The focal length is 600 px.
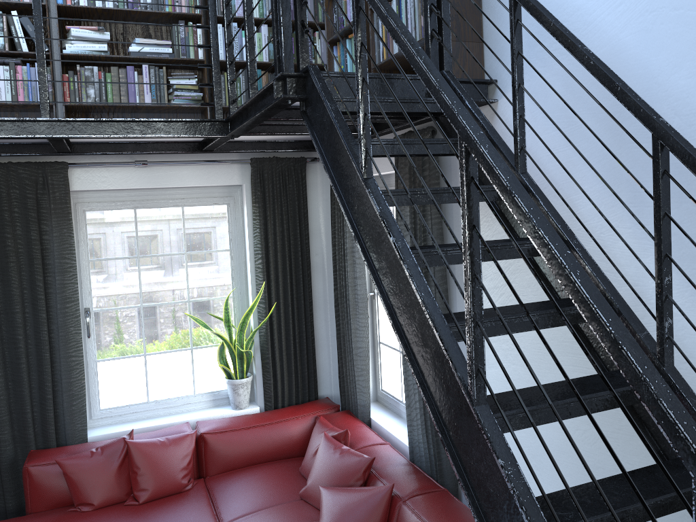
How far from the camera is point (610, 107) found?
2001mm

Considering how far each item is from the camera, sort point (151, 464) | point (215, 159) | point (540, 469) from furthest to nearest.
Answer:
point (215, 159) > point (151, 464) > point (540, 469)

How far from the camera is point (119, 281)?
4129 mm

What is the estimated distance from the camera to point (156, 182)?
4057mm

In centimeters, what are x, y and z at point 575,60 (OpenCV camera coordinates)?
(81, -62, 213)

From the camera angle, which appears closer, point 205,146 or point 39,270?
point 39,270

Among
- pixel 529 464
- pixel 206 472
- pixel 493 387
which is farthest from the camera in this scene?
pixel 206 472

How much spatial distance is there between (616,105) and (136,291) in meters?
3.31

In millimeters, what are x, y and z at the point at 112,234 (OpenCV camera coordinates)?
(-1603, -18, 4100)

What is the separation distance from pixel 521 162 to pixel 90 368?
329 centimetres

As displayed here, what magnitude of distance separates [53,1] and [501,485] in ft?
12.8

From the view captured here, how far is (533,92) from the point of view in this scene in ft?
7.72

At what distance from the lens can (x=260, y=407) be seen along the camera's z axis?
4370 mm

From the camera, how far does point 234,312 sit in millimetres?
4408

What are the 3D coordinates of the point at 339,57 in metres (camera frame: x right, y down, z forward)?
(-0.05, -1.06, 3.56)

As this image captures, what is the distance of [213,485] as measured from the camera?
12.1 ft

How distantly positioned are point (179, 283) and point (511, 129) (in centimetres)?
270

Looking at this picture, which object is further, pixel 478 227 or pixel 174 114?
pixel 174 114

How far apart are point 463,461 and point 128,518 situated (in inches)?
102

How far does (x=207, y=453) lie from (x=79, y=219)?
175 centimetres

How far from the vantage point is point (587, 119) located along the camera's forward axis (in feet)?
6.89

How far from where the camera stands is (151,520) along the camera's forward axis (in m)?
3.26

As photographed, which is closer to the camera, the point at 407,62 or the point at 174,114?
the point at 407,62
